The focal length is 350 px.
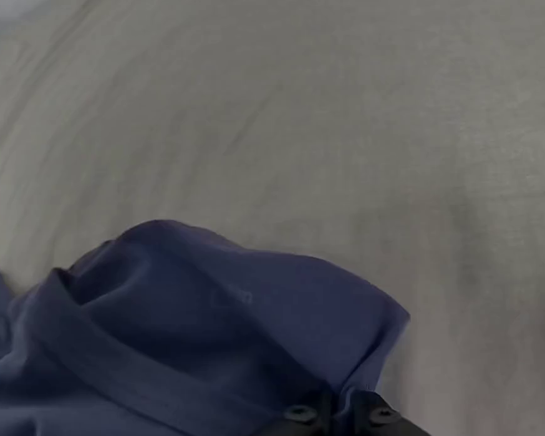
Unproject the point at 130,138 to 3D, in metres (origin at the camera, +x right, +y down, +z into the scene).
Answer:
(-0.092, -0.051, 0.215)

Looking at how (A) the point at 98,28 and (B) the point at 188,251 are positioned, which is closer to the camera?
(B) the point at 188,251

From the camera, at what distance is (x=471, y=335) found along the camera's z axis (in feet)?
0.34

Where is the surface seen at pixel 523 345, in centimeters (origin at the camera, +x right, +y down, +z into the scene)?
(8.6, 4.4, 9.6)

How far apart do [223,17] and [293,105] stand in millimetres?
149

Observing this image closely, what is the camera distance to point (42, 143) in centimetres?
25.5

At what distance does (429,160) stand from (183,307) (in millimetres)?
118

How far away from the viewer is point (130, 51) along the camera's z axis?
28.9cm

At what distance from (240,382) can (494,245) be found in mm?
107

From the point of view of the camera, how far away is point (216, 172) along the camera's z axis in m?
0.18

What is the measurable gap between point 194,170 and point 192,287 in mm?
77

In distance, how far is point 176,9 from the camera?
0.32 metres

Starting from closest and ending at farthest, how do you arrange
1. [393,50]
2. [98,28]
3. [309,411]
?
[309,411], [393,50], [98,28]

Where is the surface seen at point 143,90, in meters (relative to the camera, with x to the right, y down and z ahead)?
(-0.096, -0.092, 0.240)

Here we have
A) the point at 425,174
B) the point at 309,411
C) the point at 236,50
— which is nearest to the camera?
the point at 309,411

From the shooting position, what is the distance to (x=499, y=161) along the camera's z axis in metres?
0.13

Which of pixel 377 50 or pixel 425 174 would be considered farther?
pixel 377 50

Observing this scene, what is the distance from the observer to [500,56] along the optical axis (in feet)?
0.54

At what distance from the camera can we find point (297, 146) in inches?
6.66

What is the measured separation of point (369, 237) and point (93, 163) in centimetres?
18.0

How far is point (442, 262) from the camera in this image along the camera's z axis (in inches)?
4.74
